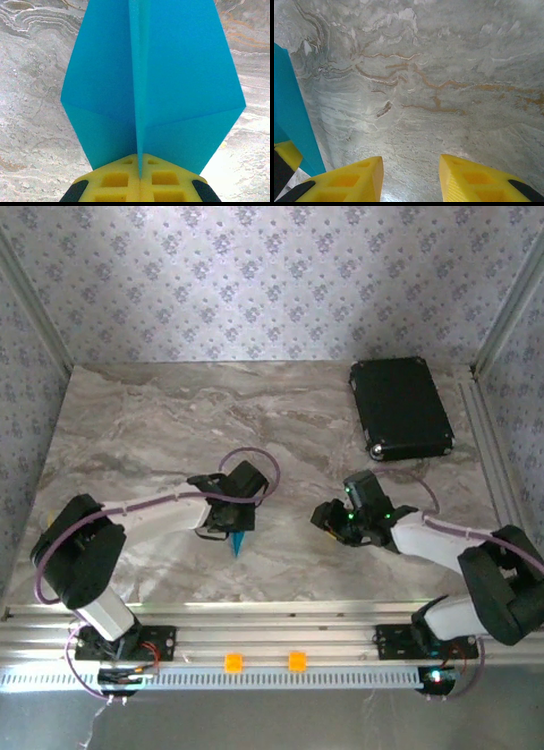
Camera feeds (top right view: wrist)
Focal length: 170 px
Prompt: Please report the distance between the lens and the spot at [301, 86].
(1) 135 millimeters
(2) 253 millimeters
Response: (2)

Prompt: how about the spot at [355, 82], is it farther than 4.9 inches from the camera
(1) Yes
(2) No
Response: (1)

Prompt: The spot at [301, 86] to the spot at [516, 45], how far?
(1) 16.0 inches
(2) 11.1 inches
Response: (2)

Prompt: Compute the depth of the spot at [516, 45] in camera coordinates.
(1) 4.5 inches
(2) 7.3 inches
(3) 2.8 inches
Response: (3)

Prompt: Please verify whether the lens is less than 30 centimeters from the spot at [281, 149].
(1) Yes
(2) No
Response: (1)

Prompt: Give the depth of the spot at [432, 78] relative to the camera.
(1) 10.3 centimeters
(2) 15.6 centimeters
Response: (1)

